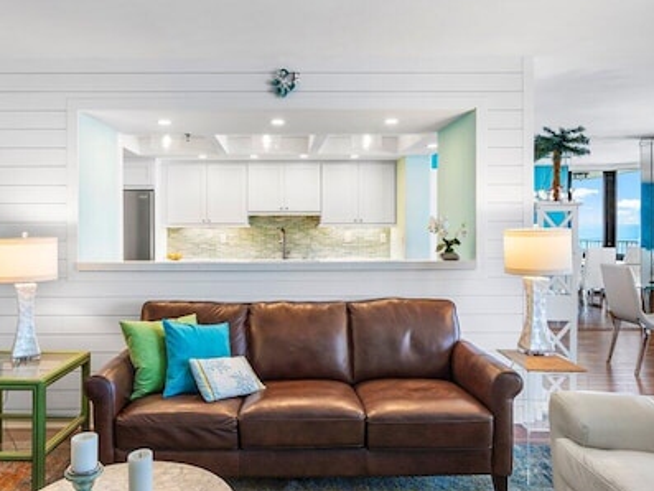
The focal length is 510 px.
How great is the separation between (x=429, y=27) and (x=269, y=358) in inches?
88.6

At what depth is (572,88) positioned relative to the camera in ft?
15.4

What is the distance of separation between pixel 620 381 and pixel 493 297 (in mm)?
1933

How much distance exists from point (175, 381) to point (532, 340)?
2.18m

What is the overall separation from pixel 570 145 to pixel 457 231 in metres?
1.74

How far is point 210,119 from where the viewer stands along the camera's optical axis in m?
3.82

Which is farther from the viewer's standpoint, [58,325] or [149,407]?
[58,325]

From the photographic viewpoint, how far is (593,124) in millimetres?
6510

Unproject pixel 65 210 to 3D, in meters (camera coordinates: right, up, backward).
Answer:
(-1.87, 0.25, -3.44)

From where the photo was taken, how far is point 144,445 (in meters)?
2.61

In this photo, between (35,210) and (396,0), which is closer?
(396,0)

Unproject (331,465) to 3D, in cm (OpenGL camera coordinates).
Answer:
(1, -113, -272)

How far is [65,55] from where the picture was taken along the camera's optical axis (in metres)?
3.32

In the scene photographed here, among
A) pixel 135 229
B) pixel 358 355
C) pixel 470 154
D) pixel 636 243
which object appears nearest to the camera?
pixel 358 355

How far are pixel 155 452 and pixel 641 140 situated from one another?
778 centimetres

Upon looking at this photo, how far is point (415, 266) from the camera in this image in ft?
12.4

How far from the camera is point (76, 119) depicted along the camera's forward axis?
3.41m

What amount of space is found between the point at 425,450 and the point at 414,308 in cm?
94

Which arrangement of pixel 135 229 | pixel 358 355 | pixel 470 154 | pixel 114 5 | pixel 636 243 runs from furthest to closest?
pixel 636 243, pixel 135 229, pixel 470 154, pixel 358 355, pixel 114 5

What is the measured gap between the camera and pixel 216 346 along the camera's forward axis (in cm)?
302

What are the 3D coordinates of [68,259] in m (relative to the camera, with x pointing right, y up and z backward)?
(-1.85, -0.10, -3.45)

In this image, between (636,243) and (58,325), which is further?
(636,243)

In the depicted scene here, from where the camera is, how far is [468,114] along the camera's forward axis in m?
3.89
